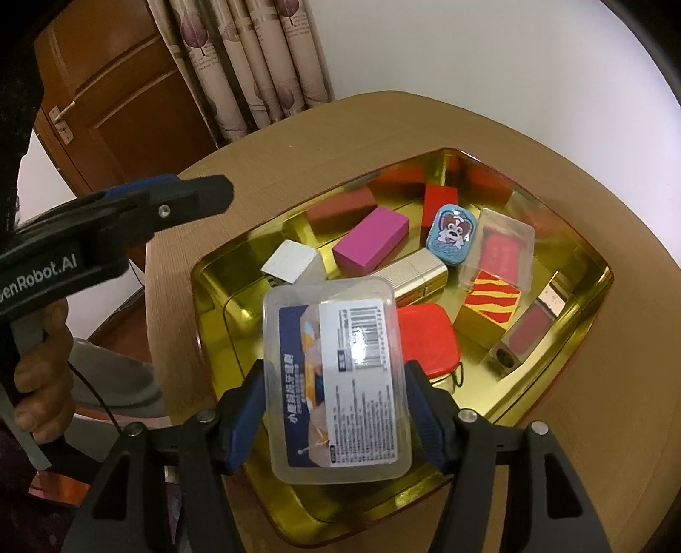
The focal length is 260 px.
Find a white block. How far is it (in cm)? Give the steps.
Position in the image: (294, 263)
Opposite edges: (265, 263), (322, 260)
Size in the image = √((322 - 265)² + (263 - 260)²) = 57 px
Real size ≈ 4.5 cm
Depth = focal length × real size / size in the image = 260 × 4.5 / 57 = 20.5 cm
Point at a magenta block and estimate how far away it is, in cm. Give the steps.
Position in the image: (365, 246)
Opposite edges: (356, 226), (386, 256)
Size in the image = √((386 - 356)² + (256 - 226)²) = 42 px
Real size ≈ 3.8 cm
Depth = focal length × real size / size in the image = 260 × 3.8 / 42 = 23.5 cm
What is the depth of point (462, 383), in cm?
16.0
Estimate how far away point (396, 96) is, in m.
0.48
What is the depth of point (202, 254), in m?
0.29
